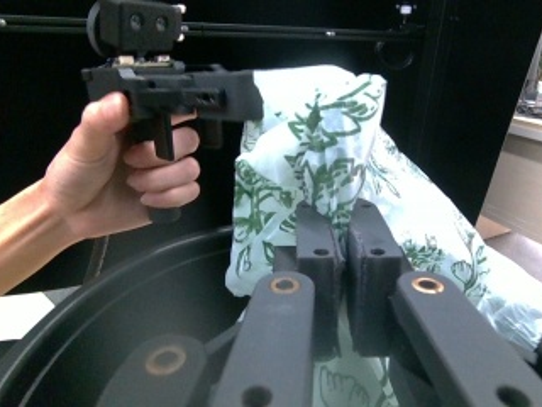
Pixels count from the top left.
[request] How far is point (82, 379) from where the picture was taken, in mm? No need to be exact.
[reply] 196
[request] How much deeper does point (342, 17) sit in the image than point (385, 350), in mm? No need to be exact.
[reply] 1300
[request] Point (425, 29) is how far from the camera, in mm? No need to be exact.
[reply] 1468
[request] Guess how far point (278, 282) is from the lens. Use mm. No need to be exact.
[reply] 76
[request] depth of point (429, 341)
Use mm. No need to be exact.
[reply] 59
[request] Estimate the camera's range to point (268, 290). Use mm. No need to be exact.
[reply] 73
